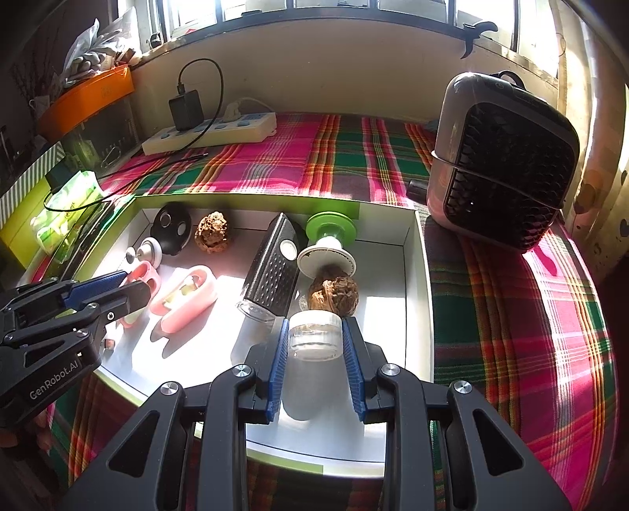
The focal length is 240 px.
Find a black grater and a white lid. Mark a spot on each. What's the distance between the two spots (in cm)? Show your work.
Black grater: pixel (267, 291), depth ≈ 12.5 cm
White lid: pixel (306, 316), depth ≈ 11.1 cm
Offset across the image ≈ 2.3 cm
Depth offset = 12.5 - 11.1 = 1.4 cm
Distance = √(offset across the image² + depth offset²) = √(2.3² + 1.4²) = 2.7 cm
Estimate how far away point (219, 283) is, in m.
0.156
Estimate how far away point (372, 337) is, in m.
0.129
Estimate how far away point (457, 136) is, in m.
0.123
